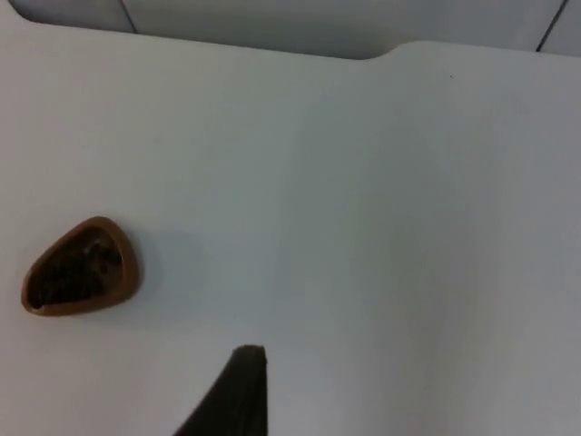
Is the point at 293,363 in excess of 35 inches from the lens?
No
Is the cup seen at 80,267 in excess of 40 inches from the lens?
No
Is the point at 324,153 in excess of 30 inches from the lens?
No
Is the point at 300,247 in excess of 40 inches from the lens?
No
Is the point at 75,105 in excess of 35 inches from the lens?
No
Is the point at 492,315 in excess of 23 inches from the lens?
No
